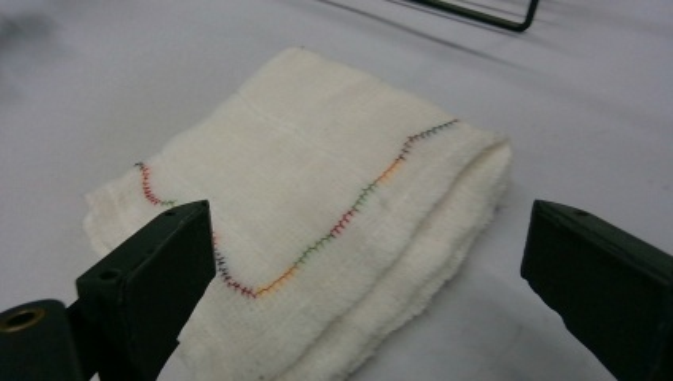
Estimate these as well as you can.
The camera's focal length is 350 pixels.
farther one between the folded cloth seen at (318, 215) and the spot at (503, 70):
the spot at (503, 70)
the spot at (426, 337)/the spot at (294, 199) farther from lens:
the spot at (294, 199)
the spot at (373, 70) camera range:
8 inches
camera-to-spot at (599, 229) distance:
3 inches
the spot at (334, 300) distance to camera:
5 inches
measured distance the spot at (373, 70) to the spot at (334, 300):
5 inches
